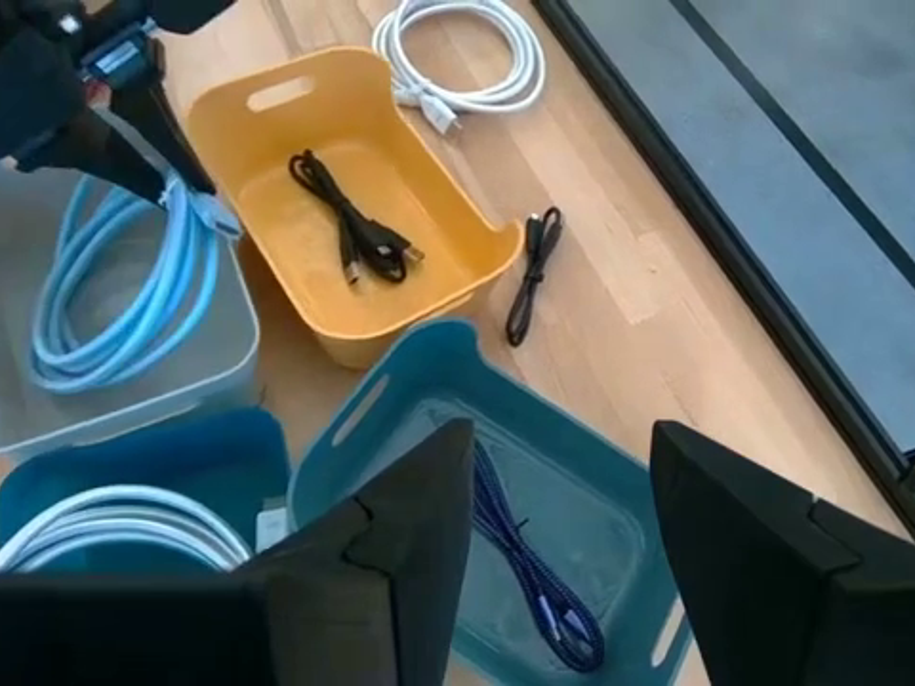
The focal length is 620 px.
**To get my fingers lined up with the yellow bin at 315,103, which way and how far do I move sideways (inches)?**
left by 6 in

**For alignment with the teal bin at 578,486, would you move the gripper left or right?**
right

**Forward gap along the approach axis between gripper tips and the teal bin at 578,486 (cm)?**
24 cm

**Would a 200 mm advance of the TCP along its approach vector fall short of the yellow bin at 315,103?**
yes

